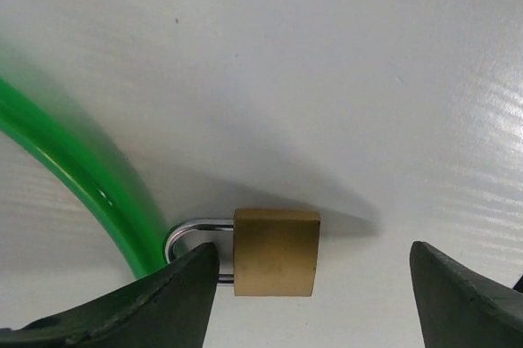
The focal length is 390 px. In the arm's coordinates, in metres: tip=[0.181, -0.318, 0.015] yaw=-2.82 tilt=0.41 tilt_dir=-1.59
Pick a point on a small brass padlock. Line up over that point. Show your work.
Small brass padlock: pixel (276, 234)
Where the gripper would land: (313, 248)
Gap right in the picture ~ -0.014 m
Gap up in the picture ~ 0.008 m
Picture right, in the arm's axes = (cos(yaw), sin(yaw)) = (cos(-2.82), sin(-2.82)) = (-0.949, -0.316)
Picture up, in the arm's axes = (-sin(yaw), cos(yaw)) = (0.316, -0.949)
Move = gap right * picture right + gap up * picture up = -0.014 * (-0.949, -0.316) + 0.008 * (0.316, -0.949) = (0.016, -0.003) m
Target = tip + move = (0.181, -0.318) + (0.016, -0.003) = (0.197, -0.321) m
Length of the move = sqrt(0.016**2 + (-0.003)**2) = 0.016 m
Already lined up (within 0.02 m)? 0.016 < 0.02, so yes
